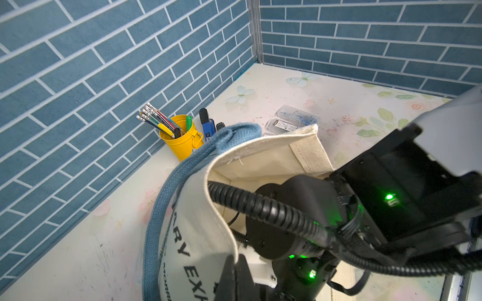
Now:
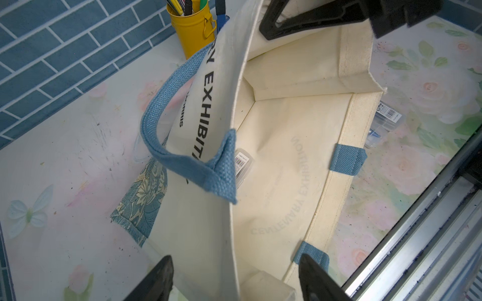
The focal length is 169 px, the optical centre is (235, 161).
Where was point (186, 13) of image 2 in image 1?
[176, 136]
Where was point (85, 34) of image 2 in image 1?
[92, 165]
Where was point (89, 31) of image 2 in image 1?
[96, 162]
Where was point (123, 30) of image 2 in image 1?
[125, 151]
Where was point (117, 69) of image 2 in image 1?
[120, 182]
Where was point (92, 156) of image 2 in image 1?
[93, 285]
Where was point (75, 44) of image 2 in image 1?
[83, 175]
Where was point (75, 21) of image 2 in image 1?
[84, 158]
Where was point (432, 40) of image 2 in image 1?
[387, 105]
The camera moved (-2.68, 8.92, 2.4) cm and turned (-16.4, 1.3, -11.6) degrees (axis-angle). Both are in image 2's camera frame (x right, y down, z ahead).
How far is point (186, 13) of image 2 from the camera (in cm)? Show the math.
Match in image 1: (176, 136)
Lens distortion: small, but non-square pixels can throw off triangulation
Depth by eye ~ 37.2 cm
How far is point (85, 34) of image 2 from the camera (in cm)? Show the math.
Match in image 1: (92, 165)
Lens distortion: small, but non-square pixels can throw off triangulation
Depth by eye ~ 42.1 cm
